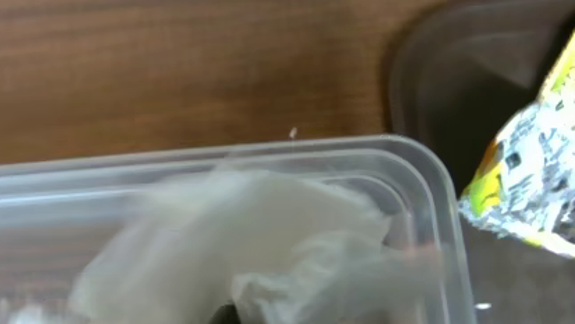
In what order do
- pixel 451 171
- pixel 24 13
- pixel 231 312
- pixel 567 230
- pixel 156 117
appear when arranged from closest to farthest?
pixel 231 312 < pixel 567 230 < pixel 451 171 < pixel 156 117 < pixel 24 13

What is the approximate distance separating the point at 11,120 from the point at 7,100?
0.013 metres

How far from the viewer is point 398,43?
0.245 m

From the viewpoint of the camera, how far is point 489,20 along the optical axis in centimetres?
23.9

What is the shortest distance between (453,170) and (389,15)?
91 mm

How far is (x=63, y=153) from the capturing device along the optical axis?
0.826ft

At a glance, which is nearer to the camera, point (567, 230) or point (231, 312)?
point (231, 312)

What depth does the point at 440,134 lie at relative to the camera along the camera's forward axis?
9.09 inches

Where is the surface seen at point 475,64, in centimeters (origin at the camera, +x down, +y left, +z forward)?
(-5.0, -9.6, 23.6)

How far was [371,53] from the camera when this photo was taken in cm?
24.6

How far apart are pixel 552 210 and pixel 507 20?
0.102 meters

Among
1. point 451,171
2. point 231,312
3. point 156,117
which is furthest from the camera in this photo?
point 156,117

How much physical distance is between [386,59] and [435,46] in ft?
0.083

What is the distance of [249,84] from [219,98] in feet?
0.061

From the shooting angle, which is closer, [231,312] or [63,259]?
[231,312]

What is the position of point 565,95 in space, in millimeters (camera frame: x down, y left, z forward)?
(-31, -130, 214)

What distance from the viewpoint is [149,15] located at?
0.264m

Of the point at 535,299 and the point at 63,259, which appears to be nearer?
the point at 535,299

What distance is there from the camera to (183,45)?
258mm

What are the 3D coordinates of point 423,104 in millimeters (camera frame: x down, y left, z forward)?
(-29, -69, 233)

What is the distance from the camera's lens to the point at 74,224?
0.240 m

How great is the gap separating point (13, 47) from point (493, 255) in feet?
0.964

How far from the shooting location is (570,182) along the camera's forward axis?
20.5 centimetres
